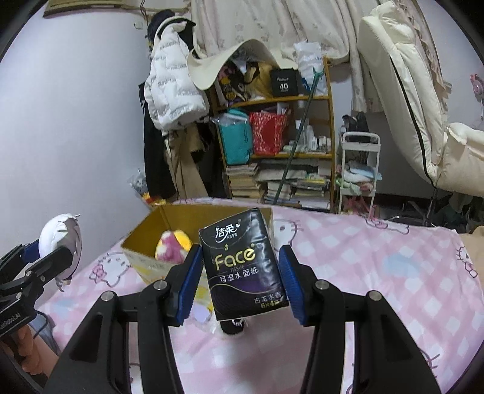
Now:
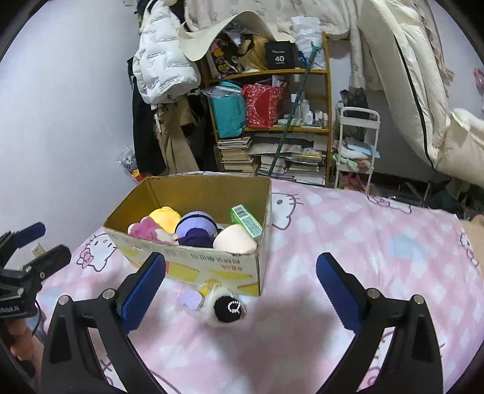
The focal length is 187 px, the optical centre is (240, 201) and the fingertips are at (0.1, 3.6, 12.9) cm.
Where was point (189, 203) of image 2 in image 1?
[199, 228]
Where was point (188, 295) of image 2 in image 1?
[197, 310]
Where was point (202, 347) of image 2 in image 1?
[208, 356]
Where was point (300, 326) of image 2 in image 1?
[296, 339]
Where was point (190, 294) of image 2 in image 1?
[199, 309]
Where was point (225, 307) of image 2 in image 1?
[229, 321]
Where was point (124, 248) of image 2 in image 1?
[139, 267]
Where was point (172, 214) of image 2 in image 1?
[184, 238]
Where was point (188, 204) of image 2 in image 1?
[198, 229]
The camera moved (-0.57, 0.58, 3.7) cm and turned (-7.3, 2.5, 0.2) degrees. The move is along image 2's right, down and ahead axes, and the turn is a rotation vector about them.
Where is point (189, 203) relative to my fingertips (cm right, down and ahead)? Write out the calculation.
Same point in image 1: (199, 228)
Lens distortion: small
Without the rotation = (199, 228) rotated by (7.3, -2.5, -0.2) degrees = (191, 204)
Parallax in x = 191 - 189 = 2 px, too small to triangulate
Depth by eye ≈ 35.3 cm
Right of the camera ≈ -10.0 cm
Down from the camera ≈ 0.4 cm
From the fingertips = (right, down, depth) - fingertips = (-10.0, 0.4, 35.3) - (0.1, 3.6, 12.9) = (-10.1, -3.2, 22.4) cm
If I closed now, would that point be between the fingertips? no
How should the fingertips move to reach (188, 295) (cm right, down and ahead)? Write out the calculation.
Same point in image 1: (197, 310)
Lens distortion: too large to triangulate
Depth by eye ≈ 23.6 cm
Right of the camera ≈ -7.6 cm
Down from the camera ≈ 13.4 cm
From the fingertips = (right, down, depth) - fingertips = (-7.6, 13.4, 23.6) - (0.1, 3.6, 12.9) = (-7.7, 9.8, 10.7) cm
If I closed now, would that point be between the fingertips? no
